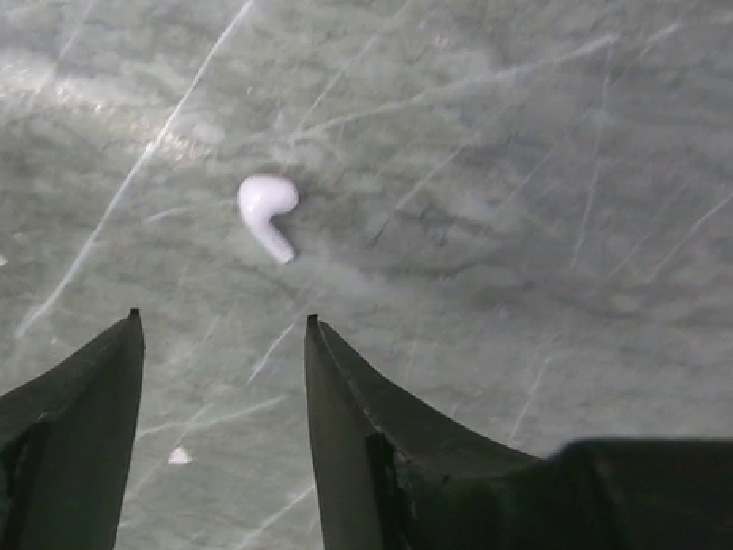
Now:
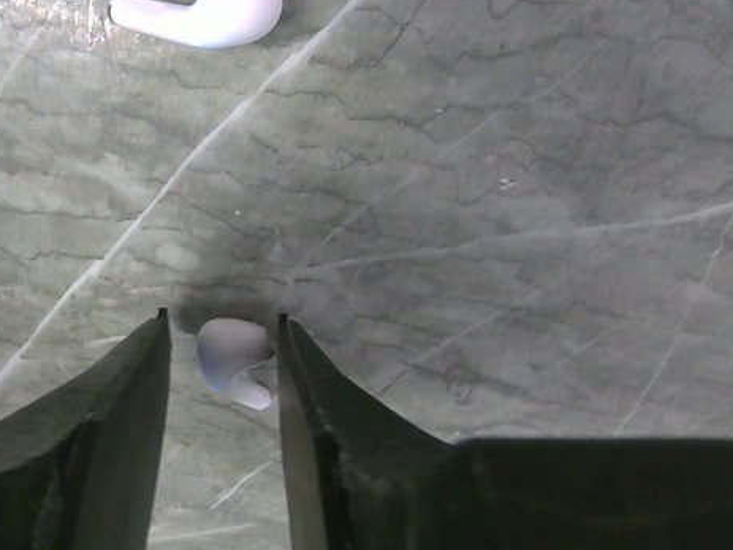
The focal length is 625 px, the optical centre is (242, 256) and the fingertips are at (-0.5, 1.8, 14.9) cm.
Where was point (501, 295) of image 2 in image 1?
[451, 138]
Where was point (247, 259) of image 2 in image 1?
[258, 128]
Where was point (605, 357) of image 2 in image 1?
[545, 187]
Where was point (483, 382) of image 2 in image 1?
[453, 222]
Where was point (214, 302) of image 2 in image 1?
[237, 169]
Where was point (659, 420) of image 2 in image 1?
[603, 246]
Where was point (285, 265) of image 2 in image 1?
[287, 130]
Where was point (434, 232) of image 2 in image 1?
[392, 88]
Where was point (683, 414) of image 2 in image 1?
[621, 237]
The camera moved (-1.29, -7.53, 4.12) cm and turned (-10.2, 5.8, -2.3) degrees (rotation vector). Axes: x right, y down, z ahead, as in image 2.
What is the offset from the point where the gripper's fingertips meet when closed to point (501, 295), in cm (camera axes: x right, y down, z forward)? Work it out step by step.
Same point in image 1: (451, 138)
Lens distortion: small
Without the rotation = (451, 138) rotated by (10.2, -5.8, 2.3) degrees = (398, 30)
Parallax in y = 30 - 295 = -265 px
Pixels from centre = 30 - 256 = -226 px
Depth = (focal length × move down - pixels from centre × move ahead) / parallax = (625 × (-7.53) - (-226) × 4.12) / (-265) = (-4706.25 - (-931.12)) / (-265) = -3775.13 / (-265) = 14.2 cm
Right of the camera = (x - centre x) × depth / focal length = (501 - 242) × 14.2 / 625 = 5.9 cm
Down from the camera = (y - centre y) × depth / focal length = (295 - 256) × 14.2 / 625 = 0.9 cm
Offset = (right, down, depth) - fingertips = (5.9, 0.9, 14.2) - (-0.5, 1.8, 14.9) = (6.4, -0.9, -0.7) cm
Between the fingers? no
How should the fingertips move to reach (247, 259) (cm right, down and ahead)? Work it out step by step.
Same point in image 1: (258, 128)
Lens distortion: small
Without the rotation = (258, 128) rotated by (10.2, -5.8, 2.3) degrees = (201, 5)
Parallax in y = 5 - 259 = -254 px
Pixels from centre = 5 - 256 = -251 px
Depth = (focal length × move down - pixels from centre × move ahead) / parallax = (625 × (-7.53) - (-251) × 4.12) / (-254) = (-4706.25 - (-1034.12)) / (-254) = -3672.13 / (-254) = 14.5 cm
Right of the camera = (x - centre x) × depth / focal length = (247 - 242) × 14.5 / 625 = 0.1 cm
Down from the camera = (y - centre y) × depth / focal length = (259 - 256) × 14.5 / 625 = 0.1 cm
Offset = (right, down, depth) - fingertips = (0.1, 0.1, 14.5) - (-0.5, 1.8, 14.9) = (0.6, -1.7, -0.4) cm
Between the fingers? maybe
